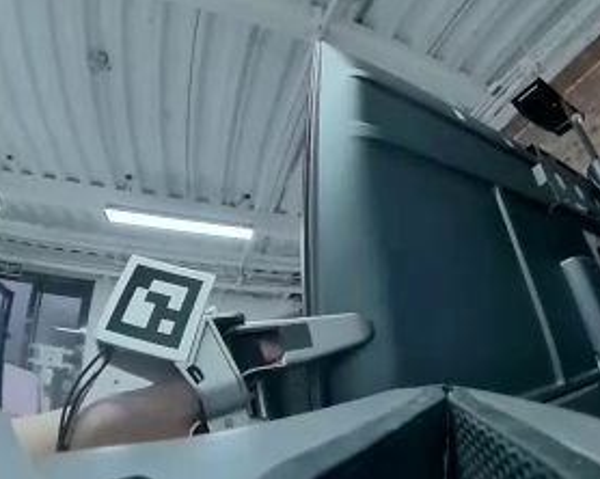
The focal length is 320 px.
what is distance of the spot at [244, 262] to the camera 3840 mm
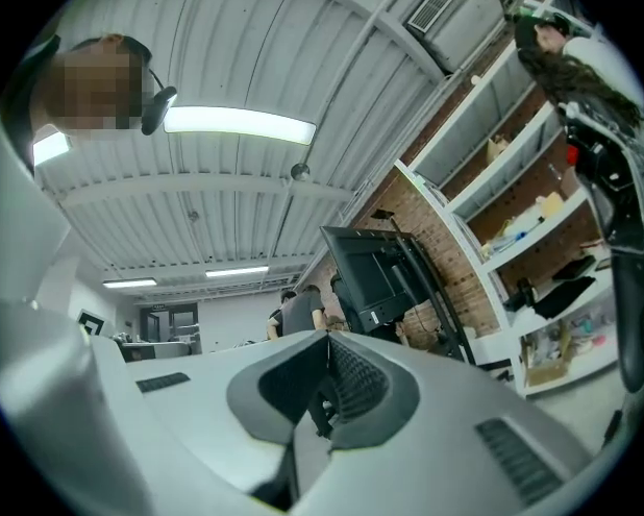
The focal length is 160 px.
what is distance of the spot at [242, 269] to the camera 2828 mm
